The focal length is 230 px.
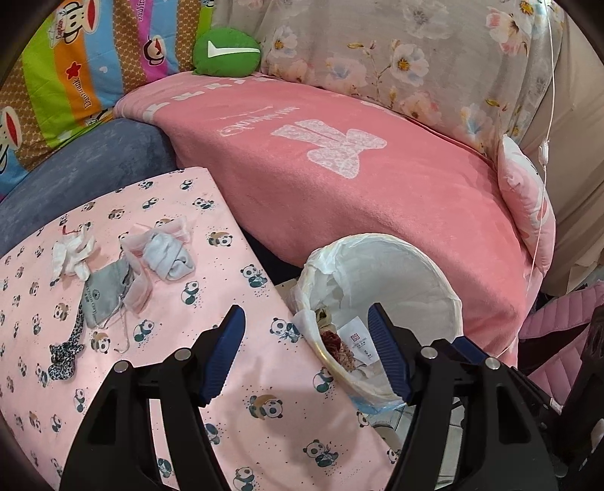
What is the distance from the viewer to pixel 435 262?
0.355 metres

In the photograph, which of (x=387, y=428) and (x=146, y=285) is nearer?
(x=146, y=285)

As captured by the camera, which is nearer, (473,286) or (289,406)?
(289,406)

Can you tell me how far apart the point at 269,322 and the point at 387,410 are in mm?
226

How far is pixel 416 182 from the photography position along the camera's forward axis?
0.451 metres

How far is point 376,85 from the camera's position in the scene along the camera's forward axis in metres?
0.747

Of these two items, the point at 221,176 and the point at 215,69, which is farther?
the point at 215,69

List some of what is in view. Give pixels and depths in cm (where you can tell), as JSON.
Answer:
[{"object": "panda-print cloth", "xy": [245, 377], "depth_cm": 20.8}, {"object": "leopard-print strip", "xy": [64, 354]}, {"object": "white-lined bin", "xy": [427, 272], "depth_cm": 34.8}, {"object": "pink blanket", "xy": [376, 196], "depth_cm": 38.4}, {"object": "paper tag", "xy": [359, 342], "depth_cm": 46.2}, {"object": "dark red scrunchie", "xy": [333, 340], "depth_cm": 40.9}]

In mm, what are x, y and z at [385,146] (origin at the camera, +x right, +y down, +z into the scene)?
(199, -260, 534)

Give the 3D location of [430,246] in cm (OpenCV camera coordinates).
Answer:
(20.5, -0.2, 35.1)

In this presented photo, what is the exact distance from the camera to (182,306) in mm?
243

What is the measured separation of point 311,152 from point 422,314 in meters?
0.365

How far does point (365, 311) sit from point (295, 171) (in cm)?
32.2

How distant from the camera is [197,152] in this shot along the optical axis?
1.642 feet

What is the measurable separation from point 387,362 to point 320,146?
0.449 m

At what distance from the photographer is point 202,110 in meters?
0.516

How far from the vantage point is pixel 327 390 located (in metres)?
0.214

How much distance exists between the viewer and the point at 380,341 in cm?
10.2
